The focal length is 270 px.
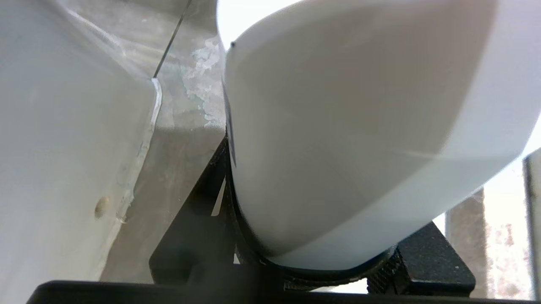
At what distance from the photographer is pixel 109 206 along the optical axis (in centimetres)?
23.1

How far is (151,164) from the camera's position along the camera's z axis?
0.858 ft

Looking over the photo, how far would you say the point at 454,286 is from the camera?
0.223 ft

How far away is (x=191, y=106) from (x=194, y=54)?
6.4 cm

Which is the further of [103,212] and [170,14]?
[170,14]

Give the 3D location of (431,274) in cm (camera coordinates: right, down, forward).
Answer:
(4.1, 3.1, 6.9)

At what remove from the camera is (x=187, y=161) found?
0.882 ft

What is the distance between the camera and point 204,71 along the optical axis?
0.299 metres

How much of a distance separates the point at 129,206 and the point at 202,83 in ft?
0.469

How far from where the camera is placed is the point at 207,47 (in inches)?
12.13

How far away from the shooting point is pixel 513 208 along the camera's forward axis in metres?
0.258

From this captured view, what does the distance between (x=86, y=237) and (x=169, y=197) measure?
0.071m

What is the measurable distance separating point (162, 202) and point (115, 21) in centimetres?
20.8

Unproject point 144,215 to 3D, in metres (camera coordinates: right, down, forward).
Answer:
(-0.117, 0.058, 0.249)

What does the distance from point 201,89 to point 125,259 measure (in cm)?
17.9

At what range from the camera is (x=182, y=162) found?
268 millimetres

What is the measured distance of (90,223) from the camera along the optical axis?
0.695 feet

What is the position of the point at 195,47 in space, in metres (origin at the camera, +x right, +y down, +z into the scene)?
(-0.086, -0.119, 0.306)

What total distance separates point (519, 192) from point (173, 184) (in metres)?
0.336

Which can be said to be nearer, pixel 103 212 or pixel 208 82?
pixel 103 212
